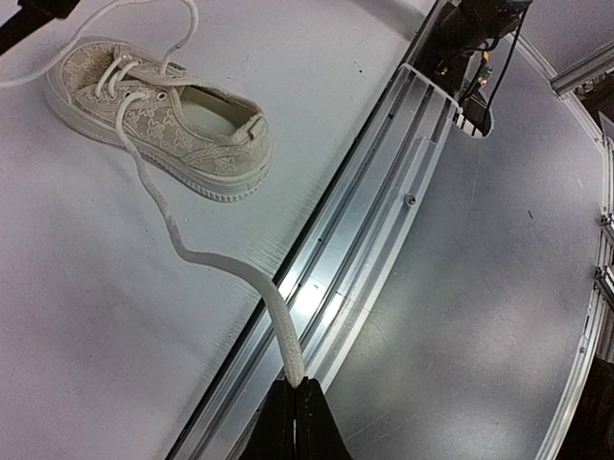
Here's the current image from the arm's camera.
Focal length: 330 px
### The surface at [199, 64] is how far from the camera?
31 cm.

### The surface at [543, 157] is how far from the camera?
42 cm.

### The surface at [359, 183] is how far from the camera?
32 cm.

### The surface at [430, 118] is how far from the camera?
36 cm.

